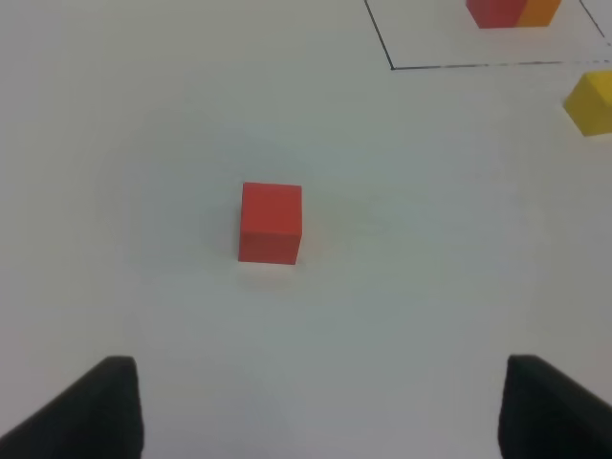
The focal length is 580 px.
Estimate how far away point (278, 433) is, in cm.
33.9
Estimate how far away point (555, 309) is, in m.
0.414
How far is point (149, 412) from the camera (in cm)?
33.6
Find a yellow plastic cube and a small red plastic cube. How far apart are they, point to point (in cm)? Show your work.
Yellow plastic cube: at (589, 100), depth ~ 51.6 cm
Small red plastic cube: at (271, 219), depth ~ 37.3 cm
Difference across the image ~ 29.2 cm
Depth difference = 51.6 - 37.3 = 14.3 cm
Distance = sqrt(difference across the image**2 + depth difference**2) = sqrt(29.2**2 + 14.3**2) = 32.5 cm
